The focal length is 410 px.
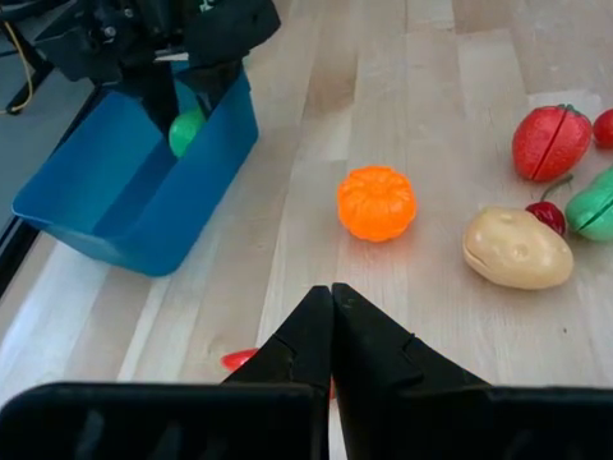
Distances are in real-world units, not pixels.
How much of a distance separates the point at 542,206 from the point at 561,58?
178mm

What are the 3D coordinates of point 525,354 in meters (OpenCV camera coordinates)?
(0.117, 0.067, 0.223)

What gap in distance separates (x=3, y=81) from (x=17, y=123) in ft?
2.235

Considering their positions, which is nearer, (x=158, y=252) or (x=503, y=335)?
(x=503, y=335)

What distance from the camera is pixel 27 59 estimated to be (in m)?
2.538

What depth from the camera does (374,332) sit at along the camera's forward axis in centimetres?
7.7

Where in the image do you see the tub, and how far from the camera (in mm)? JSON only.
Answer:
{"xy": [167, 211], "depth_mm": 286}

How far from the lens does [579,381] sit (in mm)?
210

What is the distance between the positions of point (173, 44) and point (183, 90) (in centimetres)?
8.1

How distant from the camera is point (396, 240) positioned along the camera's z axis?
0.929ft

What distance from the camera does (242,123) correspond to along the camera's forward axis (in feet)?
1.133

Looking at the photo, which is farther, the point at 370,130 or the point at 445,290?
the point at 370,130

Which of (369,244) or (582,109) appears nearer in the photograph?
(369,244)

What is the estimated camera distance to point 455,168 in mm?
309

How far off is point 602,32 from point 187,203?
374mm

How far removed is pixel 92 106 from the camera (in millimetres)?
467

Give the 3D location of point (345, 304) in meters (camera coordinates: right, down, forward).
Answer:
(0.009, 0.017, 0.092)

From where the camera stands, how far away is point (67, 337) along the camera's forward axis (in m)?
0.299
